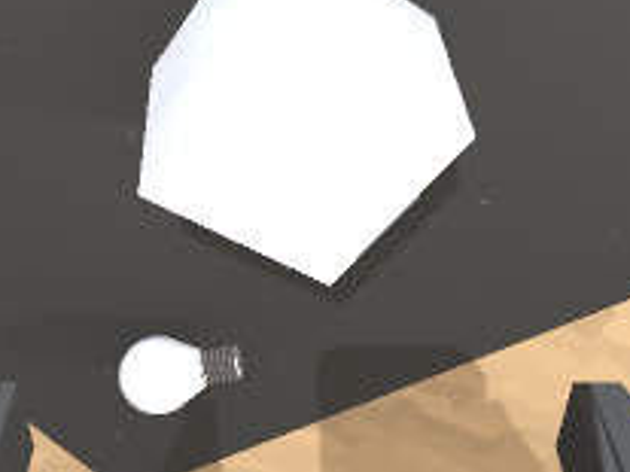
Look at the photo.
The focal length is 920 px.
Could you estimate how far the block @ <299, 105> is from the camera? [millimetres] Estimated at 218 millimeters.
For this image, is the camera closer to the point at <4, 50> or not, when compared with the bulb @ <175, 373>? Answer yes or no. yes
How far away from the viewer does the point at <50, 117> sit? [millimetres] That's 286 millimeters.
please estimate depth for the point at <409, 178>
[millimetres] Looks like 235 millimeters.
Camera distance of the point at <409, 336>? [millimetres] Somewhere near 365 millimeters.
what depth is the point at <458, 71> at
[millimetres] Roughly 286 millimeters from the viewpoint.
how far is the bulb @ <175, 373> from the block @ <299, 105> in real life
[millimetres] Just about 151 millimeters.
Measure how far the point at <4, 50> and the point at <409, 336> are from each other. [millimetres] 186 millimeters
